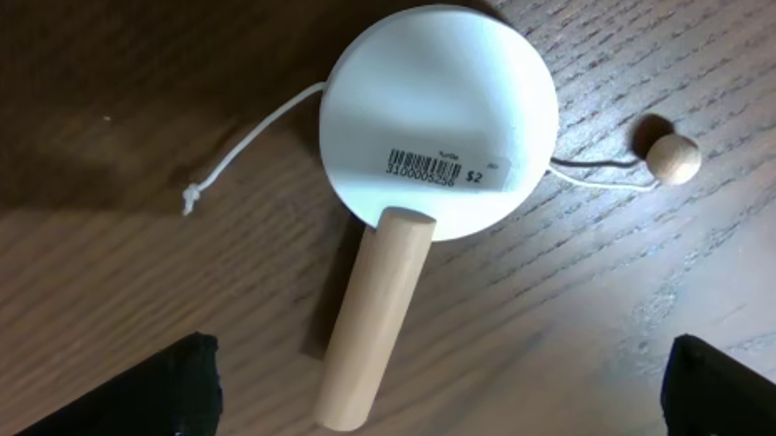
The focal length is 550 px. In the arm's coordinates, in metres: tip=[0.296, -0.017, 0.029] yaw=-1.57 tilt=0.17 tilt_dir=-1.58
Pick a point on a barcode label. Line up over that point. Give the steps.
Barcode label: at (408, 164)
Where the gripper would land: (409, 277)
Offset right in the image ≈ 0.001 m
Offset up in the image ≈ 0.026 m
Image right, in the arm's axes = (cos(yaw), sin(yaw)) = (cos(-1.57), sin(-1.57)) = (0.001, -1.000)
Image up, in the arm's axes = (-sin(yaw), cos(yaw)) = (1.000, 0.001)
Move = offset right × image right + offset up × image up = 0.001 × (0.001, -1.000) + 0.026 × (1.000, 0.001) = (0.026, -0.001) m
Target = tip + move = (0.296, -0.017) + (0.026, -0.001) = (0.322, -0.018) m
Length of the move = √(0.026² + (-0.001)²) = 0.026 m
Already lined up (within 0.02 m)? 0.026 ≥ 0.02, so no
